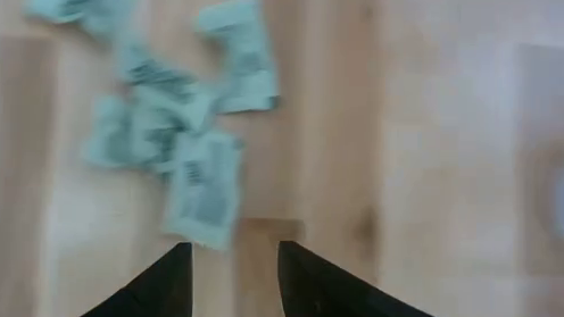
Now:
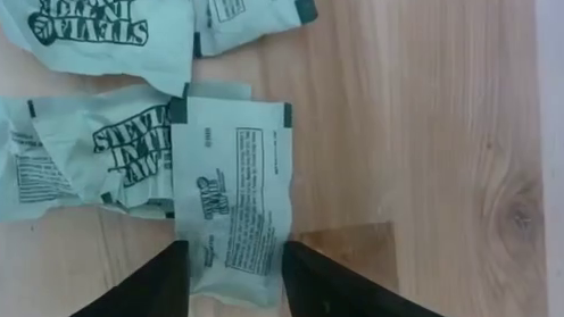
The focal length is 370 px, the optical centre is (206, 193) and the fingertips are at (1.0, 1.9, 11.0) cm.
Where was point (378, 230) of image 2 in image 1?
[292, 224]
